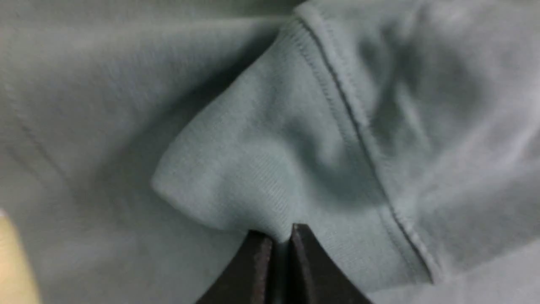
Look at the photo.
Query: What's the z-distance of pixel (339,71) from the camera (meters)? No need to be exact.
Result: 0.12
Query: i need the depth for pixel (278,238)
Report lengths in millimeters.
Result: 109
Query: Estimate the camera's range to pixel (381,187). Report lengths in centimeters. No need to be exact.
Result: 13
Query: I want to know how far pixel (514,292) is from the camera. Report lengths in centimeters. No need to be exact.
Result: 15
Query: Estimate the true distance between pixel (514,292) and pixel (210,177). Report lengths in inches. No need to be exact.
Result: 5
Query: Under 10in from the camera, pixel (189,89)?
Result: yes
